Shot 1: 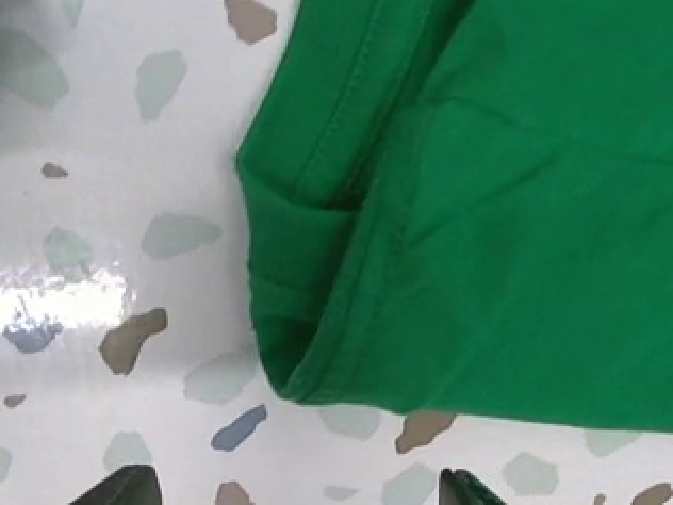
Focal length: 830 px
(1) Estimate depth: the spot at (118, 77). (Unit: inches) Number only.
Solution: 6.9
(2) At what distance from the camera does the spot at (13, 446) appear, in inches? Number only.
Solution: 7.7
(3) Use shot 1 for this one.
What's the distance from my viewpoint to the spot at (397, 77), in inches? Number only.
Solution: 6.9
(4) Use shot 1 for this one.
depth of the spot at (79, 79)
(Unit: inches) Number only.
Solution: 6.9
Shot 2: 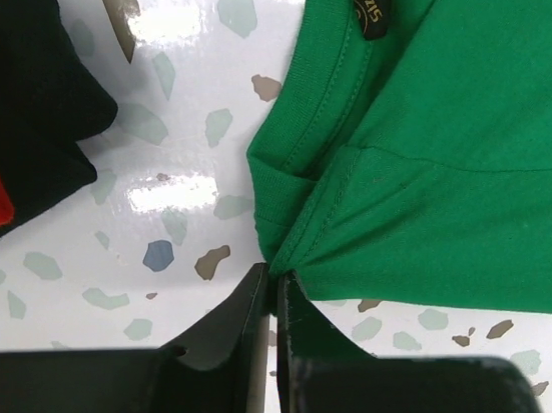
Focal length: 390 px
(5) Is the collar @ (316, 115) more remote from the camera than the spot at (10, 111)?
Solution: Yes.
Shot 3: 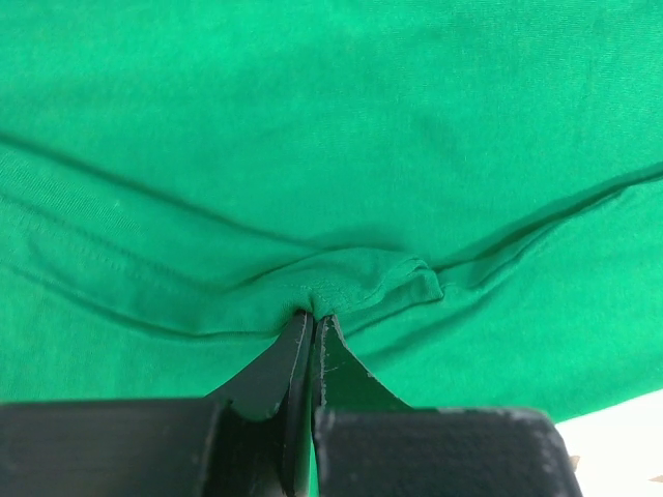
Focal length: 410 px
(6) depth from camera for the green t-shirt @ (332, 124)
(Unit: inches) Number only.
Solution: 5.9
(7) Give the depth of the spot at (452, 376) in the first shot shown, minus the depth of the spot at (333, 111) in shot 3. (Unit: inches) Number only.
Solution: 1.6
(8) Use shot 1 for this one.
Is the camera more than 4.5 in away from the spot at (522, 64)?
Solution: Yes.
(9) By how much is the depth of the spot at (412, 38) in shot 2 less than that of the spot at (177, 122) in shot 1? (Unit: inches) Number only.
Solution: 1.7
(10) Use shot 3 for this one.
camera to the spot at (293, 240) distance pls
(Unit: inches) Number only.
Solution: 6.4
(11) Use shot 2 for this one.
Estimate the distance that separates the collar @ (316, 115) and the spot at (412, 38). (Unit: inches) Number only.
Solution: 1.7
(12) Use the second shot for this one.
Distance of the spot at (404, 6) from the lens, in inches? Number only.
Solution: 5.1
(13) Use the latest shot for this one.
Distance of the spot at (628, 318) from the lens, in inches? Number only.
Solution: 7.9
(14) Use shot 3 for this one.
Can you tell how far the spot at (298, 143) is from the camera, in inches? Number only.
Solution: 5.9
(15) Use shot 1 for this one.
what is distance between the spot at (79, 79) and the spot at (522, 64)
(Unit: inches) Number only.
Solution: 3.6
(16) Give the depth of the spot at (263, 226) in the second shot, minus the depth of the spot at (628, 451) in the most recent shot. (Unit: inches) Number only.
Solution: -3.2
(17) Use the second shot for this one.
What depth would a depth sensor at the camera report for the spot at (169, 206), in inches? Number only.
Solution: 6.2
